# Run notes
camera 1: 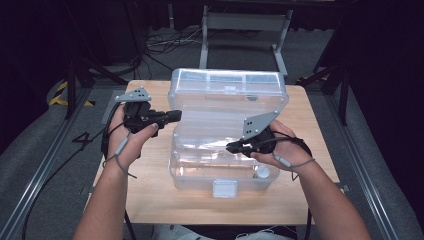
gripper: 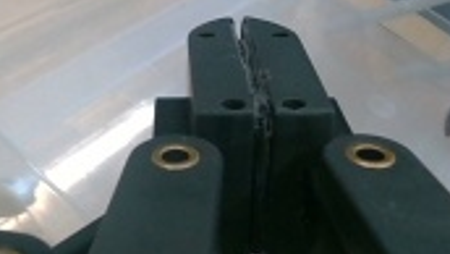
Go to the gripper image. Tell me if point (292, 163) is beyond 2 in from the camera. Yes.
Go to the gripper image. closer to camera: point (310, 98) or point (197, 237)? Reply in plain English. Of point (310, 98) and point (197, 237), the shallower in depth is point (197, 237).
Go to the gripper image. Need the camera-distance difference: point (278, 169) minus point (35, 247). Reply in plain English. The camera's distance to point (278, 169) is greater than its distance to point (35, 247) by 1.0 in.
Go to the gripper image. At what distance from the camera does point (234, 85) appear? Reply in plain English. Along the camera's viewing axis, point (234, 85) is 3.7 in out.
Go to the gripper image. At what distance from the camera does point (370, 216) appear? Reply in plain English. Relative to the camera, point (370, 216) sits at a depth of 2.7 in.
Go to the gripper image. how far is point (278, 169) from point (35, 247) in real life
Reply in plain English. Measured in 3D, the distance from point (35, 247) to point (278, 169) is 1.5 in.
